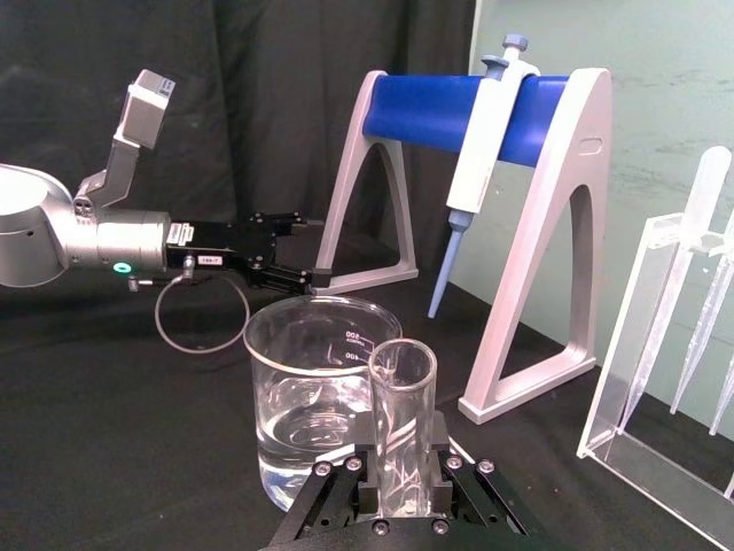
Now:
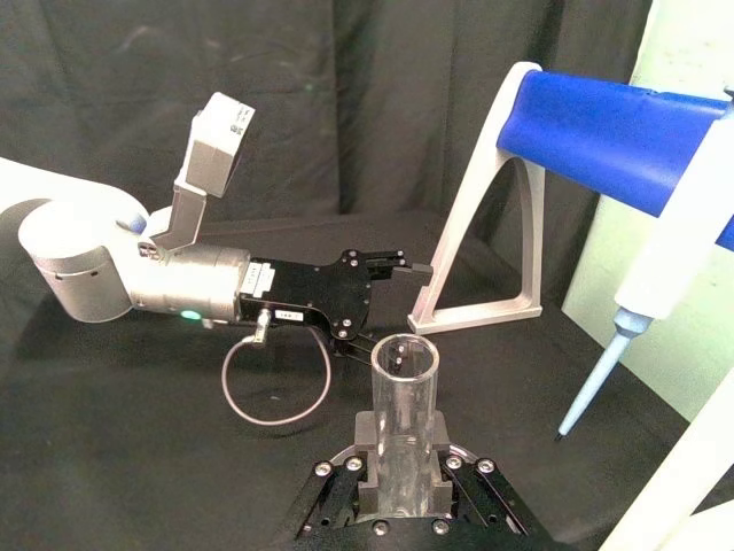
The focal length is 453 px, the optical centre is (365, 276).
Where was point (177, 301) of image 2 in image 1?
[109, 253]
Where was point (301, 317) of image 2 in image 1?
[220, 261]
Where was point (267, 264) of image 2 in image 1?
[187, 223]
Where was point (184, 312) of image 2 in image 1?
[116, 265]
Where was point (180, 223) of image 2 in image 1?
[115, 177]
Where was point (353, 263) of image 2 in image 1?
[259, 220]
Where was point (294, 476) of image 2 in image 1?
[226, 393]
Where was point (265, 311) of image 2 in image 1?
[189, 257]
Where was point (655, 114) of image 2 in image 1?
[456, 89]
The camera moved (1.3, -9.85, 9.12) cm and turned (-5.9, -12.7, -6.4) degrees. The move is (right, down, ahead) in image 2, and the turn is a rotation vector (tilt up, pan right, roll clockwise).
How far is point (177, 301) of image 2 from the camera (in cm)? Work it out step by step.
Match in image 1: (109, 253)
Lens distortion: small
Corrected for the turn = (109, 253) rotated by (5.9, 12.7, 6.4) degrees = (232, 189)
Shift in y = 189 - 301 = -112 px
Pixels from centre = 189 - 276 = -87 px
Depth = (focal length * move down - pixels from centre * move ahead) / shift = (453 * (-9.85) - (-87) * 9.12) / (-112) = (-4462.05 - (-793.44)) / (-112) = -3668.61 / (-112) = 32.8 cm
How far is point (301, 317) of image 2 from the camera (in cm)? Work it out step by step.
Match in image 1: (220, 261)
Lens distortion: small
Corrected for the turn = (220, 261) rotated by (5.9, 12.7, 6.4) degrees = (329, 205)
Shift in y = 205 - 317 = -112 px
Pixels from centre = 205 - 276 = -71 px
Depth = (focal length * move down - pixels from centre * move ahead) / shift = (453 * (-9.85) - (-71) * 9.12) / (-112) = (-4462.05 - (-647.52)) / (-112) = -3814.53 / (-112) = 34.1 cm
